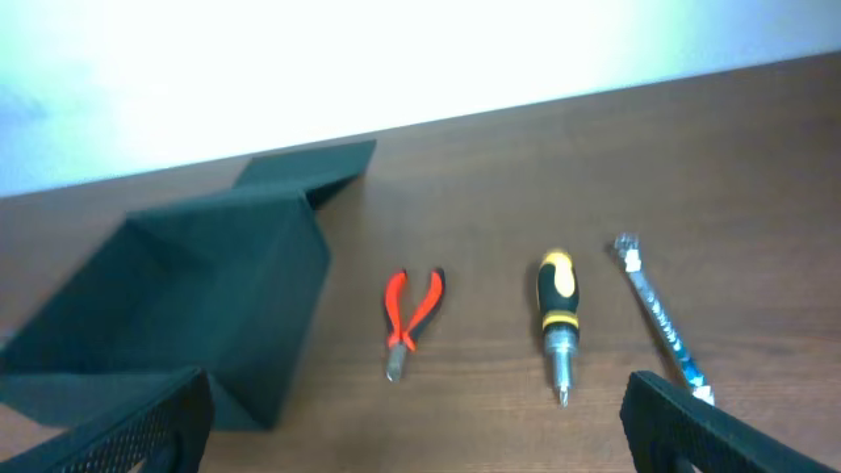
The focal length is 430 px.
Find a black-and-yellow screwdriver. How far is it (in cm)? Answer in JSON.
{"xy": [556, 273], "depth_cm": 32.2}
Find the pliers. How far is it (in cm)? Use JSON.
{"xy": [401, 340], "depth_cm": 33.1}
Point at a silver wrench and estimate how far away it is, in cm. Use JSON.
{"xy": [626, 245], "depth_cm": 36.2}
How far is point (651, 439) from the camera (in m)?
0.084
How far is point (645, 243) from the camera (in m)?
0.366
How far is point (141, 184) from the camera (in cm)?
67.7
